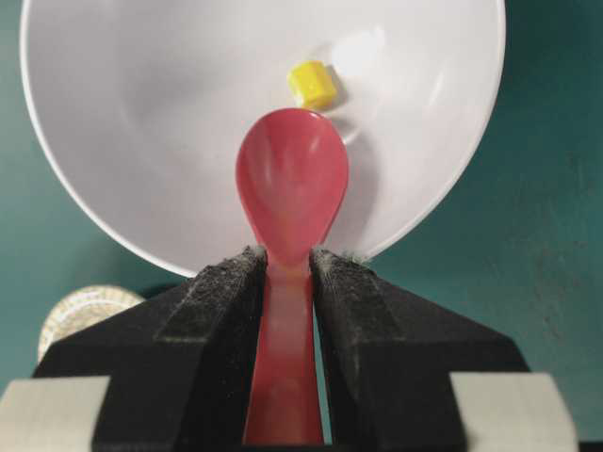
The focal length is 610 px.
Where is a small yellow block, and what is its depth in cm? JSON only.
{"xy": [311, 84], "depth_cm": 22.6}
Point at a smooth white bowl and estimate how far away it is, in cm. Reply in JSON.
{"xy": [123, 141], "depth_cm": 22.2}
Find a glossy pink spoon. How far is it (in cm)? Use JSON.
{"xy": [290, 184], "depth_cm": 19.4}
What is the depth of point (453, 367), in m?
0.082
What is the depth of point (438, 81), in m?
0.207
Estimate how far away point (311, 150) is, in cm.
20.0
